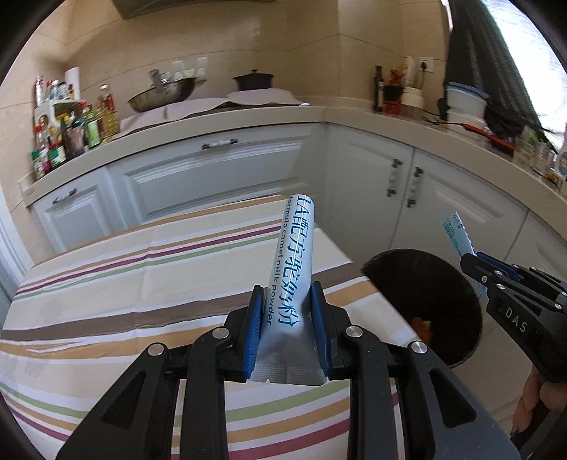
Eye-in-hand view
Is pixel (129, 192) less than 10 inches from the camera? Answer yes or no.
No
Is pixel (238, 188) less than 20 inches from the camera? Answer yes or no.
No
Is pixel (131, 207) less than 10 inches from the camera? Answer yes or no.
No
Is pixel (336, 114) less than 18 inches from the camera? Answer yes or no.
No
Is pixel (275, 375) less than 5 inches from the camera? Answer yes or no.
Yes
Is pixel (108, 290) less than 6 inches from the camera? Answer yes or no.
No
